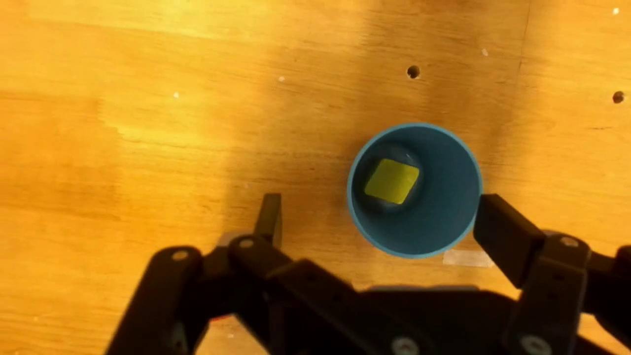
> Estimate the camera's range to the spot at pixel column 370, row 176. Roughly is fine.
~10 inches
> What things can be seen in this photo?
Wooden surface, cup, small block, black gripper
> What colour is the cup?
The cup is blue.
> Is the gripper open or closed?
The gripper is open, with its two fingers spread apart.
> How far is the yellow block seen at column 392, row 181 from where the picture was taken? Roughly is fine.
~10 inches
